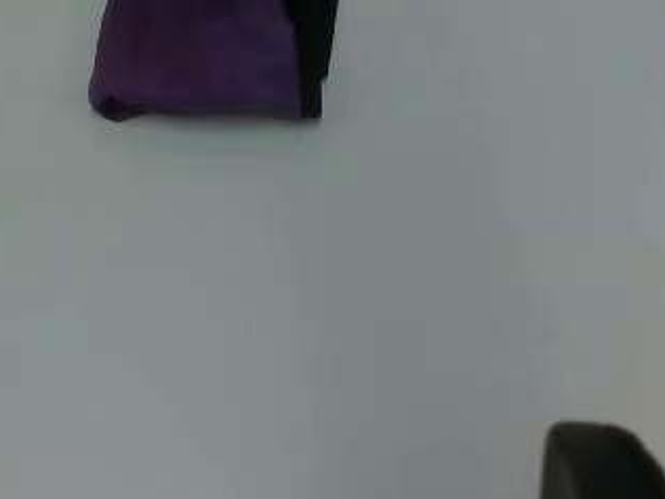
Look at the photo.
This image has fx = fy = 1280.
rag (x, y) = (207, 15)
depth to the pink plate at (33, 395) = not visible
